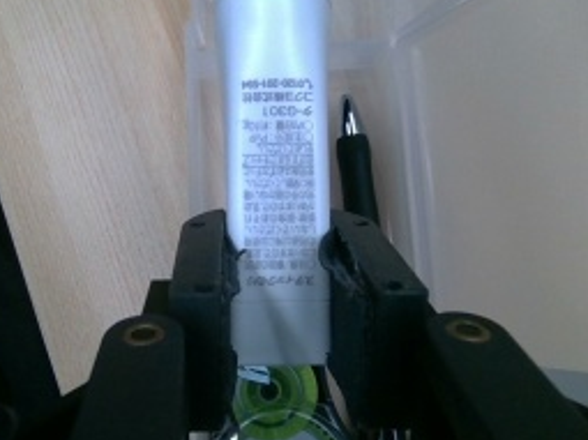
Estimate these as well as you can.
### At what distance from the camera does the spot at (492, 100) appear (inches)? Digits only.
8

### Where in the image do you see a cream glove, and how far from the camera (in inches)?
not in the image

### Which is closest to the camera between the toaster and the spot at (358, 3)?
not in this picture

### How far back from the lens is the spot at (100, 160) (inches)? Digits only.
7

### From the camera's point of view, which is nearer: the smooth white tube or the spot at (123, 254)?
smooth white tube

